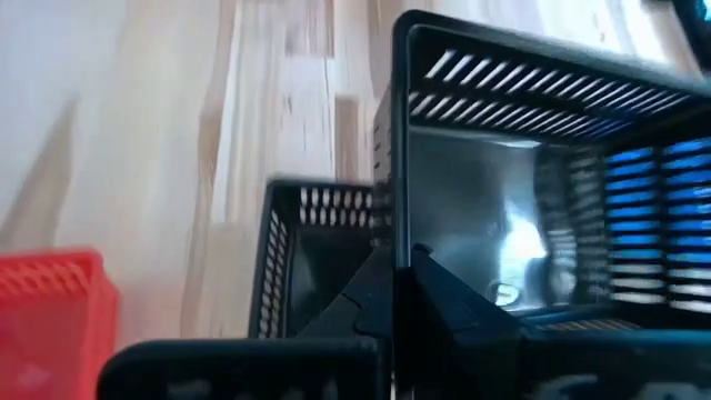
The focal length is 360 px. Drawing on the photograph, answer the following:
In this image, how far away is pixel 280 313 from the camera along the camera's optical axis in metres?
0.23

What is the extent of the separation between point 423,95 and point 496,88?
0.03 m

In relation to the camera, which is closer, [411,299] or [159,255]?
[411,299]

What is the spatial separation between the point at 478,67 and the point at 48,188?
27.5 centimetres

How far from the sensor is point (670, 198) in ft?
0.62

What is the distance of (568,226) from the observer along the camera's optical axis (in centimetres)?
20.2

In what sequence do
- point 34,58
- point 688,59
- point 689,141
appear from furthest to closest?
point 688,59
point 34,58
point 689,141

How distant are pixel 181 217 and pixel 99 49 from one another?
0.16 metres

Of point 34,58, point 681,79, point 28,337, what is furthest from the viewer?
point 34,58

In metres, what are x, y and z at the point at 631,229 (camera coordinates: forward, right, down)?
(0.202, 0.153, 0.016)

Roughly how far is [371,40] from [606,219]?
0.24m

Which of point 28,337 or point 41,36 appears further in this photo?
point 41,36

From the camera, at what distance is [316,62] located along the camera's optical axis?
1.013ft

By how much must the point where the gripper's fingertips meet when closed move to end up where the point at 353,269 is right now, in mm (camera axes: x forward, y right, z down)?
(143, -16, 29)

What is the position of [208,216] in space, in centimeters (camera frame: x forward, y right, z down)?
(24.8, -10.6, 1.0)

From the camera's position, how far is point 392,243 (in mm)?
96

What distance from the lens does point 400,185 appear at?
0.324 feet

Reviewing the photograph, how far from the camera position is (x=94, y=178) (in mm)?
244

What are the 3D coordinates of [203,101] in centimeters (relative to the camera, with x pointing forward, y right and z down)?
(27.8, -12.2, -7.8)

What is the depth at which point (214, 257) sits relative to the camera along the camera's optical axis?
240 millimetres

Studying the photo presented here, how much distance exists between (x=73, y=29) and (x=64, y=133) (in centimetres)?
9.3

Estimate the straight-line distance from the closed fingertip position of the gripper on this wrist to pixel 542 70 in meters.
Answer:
0.10

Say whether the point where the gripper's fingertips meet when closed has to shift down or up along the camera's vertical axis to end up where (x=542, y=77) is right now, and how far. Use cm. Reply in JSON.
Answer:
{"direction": "up", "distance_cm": 7.0}

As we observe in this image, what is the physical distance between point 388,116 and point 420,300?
56 millimetres

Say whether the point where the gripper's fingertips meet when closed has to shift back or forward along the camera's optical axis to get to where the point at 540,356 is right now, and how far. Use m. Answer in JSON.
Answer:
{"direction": "back", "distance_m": 0.072}

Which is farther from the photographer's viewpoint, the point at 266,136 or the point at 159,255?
the point at 266,136

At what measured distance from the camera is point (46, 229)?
0.23m
